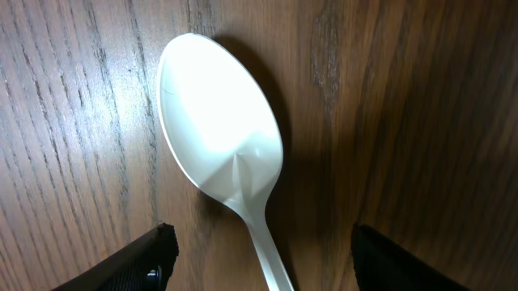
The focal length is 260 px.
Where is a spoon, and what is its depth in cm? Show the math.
Pixel: (218, 124)
Edges: (194, 183), (281, 140)
Size in pixels = √((281 − 194)² + (183 − 140)²) = 97 px
Actual size ≈ 3.7 cm
Distance from the camera = focal length × actual size / size in pixels = 260 × 3.7 / 97 = 9.9 cm
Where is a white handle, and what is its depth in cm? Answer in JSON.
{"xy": [276, 275], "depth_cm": 12.2}
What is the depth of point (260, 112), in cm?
9.4
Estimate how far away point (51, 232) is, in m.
0.120
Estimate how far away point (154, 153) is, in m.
0.105
